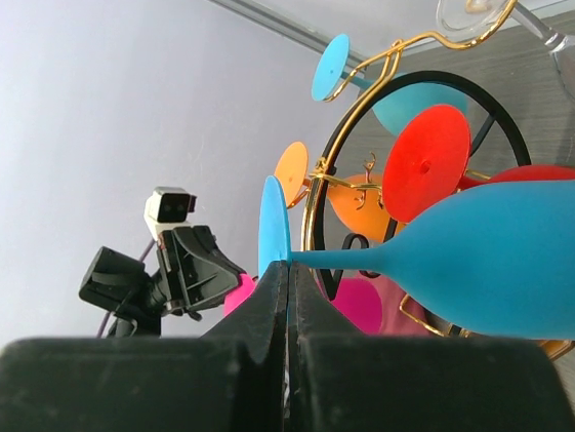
<question>what depth is the point at (570, 37) at
(in cm)</question>
<answer>27.0</answer>
<question>The point at (145, 299) and the point at (457, 305): which is further from the camera?</question>
<answer>point at (145, 299)</answer>
<question>Length of the straight line joining the point at (40, 69) and the point at (570, 37) (cm)?</question>
<answer>83.0</answer>
<question>How far away does the point at (40, 69) sit from the point where this was shot (cm)?</question>
<answer>75.6</answer>
<question>I need to know which of the point at (5, 104) and the point at (247, 181) is farther from the camera.</question>
<answer>point at (247, 181)</answer>
